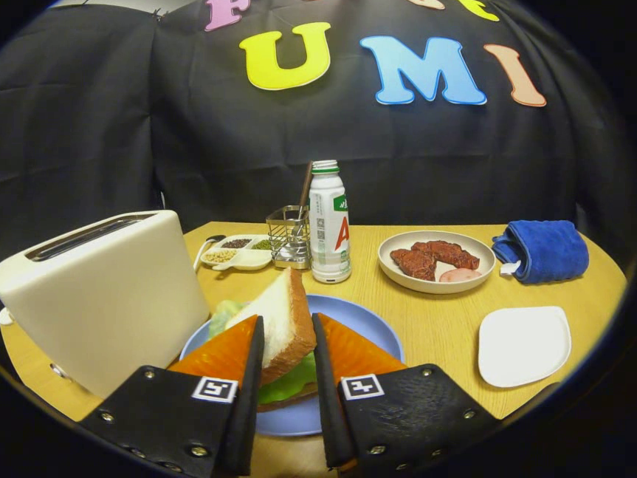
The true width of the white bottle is 55 mm.
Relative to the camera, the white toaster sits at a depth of 126 mm.
